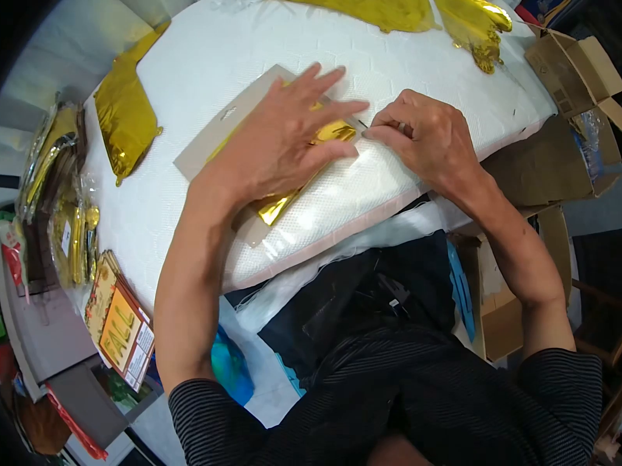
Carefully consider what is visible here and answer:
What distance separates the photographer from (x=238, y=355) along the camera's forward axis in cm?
89.6

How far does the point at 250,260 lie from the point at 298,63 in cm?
26.8

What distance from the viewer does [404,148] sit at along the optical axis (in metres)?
0.22

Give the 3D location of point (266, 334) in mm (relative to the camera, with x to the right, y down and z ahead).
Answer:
(-99, 217, 479)

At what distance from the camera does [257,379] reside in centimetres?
91.8

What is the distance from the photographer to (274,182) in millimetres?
209

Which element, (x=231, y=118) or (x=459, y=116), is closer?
(x=459, y=116)

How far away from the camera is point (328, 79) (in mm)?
222

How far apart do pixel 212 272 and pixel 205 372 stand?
0.14m

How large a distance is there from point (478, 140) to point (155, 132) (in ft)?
1.51

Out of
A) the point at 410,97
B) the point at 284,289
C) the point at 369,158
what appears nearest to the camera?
the point at 410,97

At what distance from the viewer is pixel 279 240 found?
26.9 centimetres

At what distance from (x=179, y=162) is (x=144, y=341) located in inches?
10.57

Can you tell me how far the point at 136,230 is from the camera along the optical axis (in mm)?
288

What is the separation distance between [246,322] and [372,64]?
1.709 ft

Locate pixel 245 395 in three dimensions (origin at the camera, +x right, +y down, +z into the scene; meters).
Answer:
(-0.300, 0.694, 0.836)

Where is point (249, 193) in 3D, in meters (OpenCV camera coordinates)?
(-0.055, -0.035, 0.207)

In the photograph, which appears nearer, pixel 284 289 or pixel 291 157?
pixel 291 157

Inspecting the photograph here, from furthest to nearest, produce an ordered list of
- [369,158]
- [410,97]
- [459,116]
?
[369,158] → [410,97] → [459,116]

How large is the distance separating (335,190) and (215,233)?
0.443 feet

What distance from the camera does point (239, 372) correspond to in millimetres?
864

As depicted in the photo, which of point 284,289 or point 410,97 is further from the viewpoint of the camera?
point 284,289

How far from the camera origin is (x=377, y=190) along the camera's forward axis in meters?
0.26
